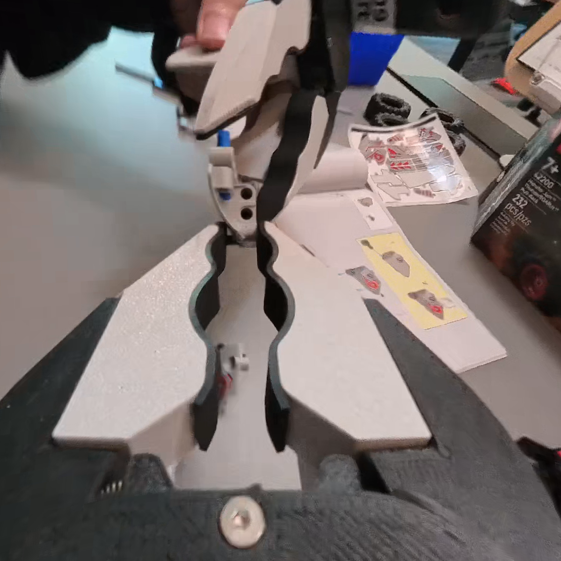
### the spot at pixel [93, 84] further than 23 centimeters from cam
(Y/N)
Y.

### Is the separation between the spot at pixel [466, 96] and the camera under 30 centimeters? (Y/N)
N.

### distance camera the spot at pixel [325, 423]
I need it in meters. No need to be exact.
Estimated at 0.07 meters.

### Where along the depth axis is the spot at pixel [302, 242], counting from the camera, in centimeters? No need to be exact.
Depth: 32 centimeters.

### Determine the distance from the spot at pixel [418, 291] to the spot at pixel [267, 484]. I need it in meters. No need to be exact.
~0.19 meters

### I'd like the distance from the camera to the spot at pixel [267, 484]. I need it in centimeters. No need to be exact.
20 centimeters from the camera.

